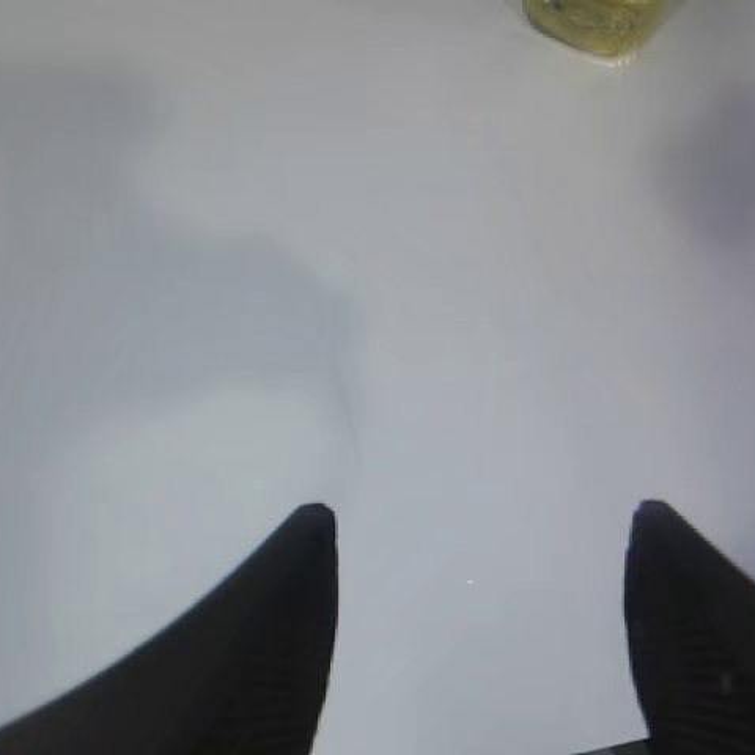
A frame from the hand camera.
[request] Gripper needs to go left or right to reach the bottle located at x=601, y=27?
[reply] right
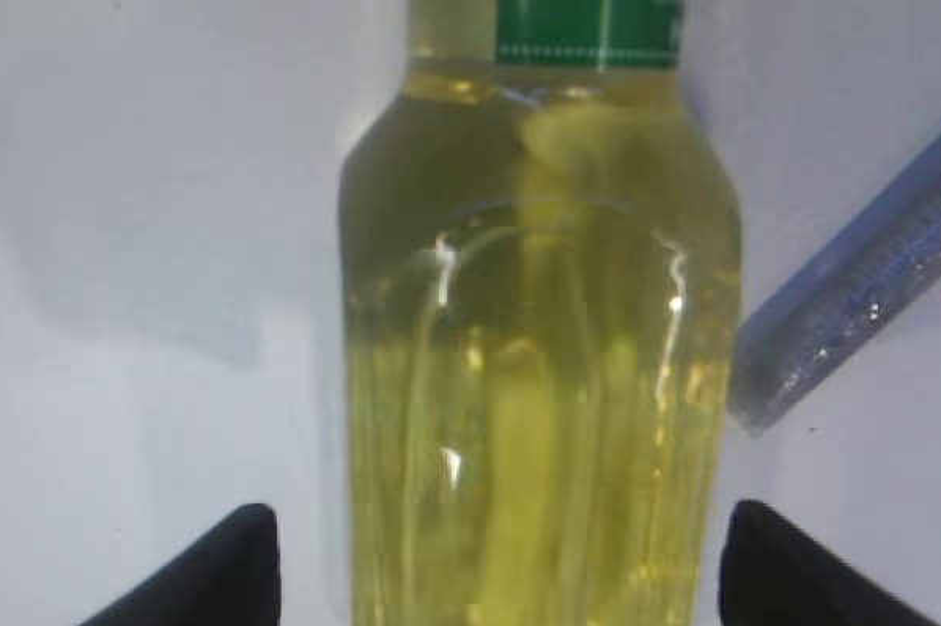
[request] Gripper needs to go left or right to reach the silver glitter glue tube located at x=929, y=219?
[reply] right
